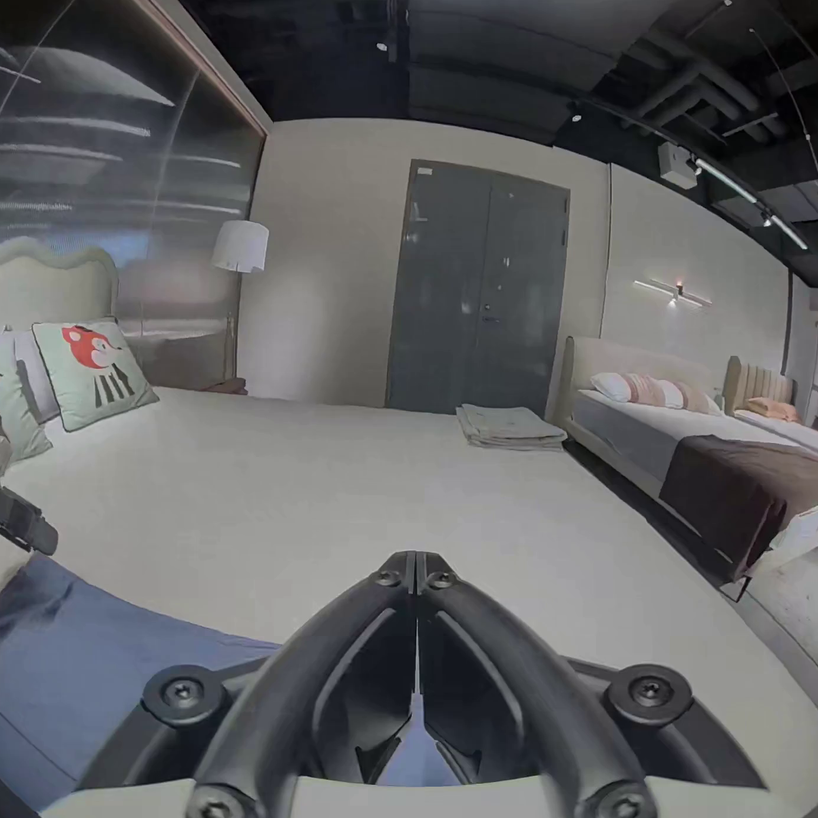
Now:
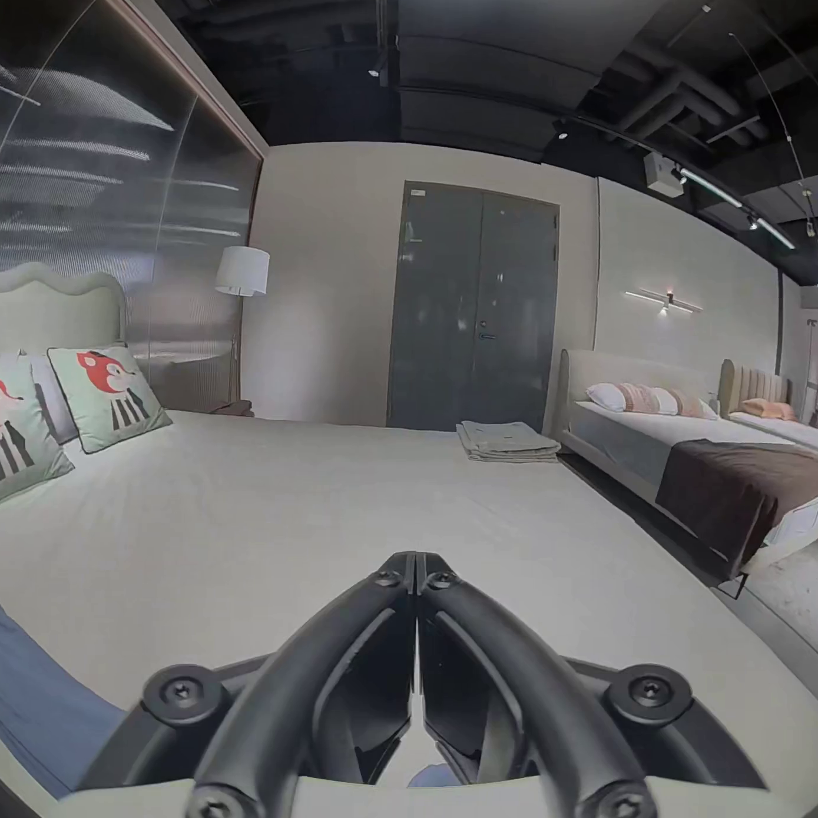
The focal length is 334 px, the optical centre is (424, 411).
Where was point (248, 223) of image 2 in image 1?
[249, 200]
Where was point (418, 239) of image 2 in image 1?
[423, 218]
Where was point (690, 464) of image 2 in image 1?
[697, 461]
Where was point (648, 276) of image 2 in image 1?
[658, 266]
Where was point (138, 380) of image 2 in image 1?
[124, 355]
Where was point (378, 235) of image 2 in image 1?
[383, 213]
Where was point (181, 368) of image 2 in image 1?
[175, 345]
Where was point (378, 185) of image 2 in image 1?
[384, 163]
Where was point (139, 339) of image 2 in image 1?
[132, 316]
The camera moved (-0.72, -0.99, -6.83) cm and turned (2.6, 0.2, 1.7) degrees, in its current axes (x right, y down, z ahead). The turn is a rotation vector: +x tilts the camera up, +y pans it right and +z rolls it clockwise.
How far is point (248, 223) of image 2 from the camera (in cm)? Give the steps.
Match in image 1: (249, 200)
Lens distortion: too large to triangulate
Depth ≈ 246.4 cm
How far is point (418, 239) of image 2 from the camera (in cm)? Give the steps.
Match in image 1: (423, 218)
Lens distortion: too large to triangulate
Depth ≈ 262.8 cm
